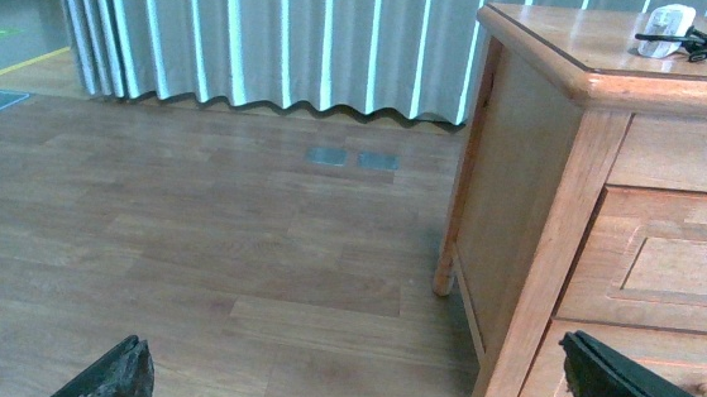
Prompt: What is the distance that the fingertips are from the wooden nightstand at (576,228)? (in inches)
Response: 17.1in

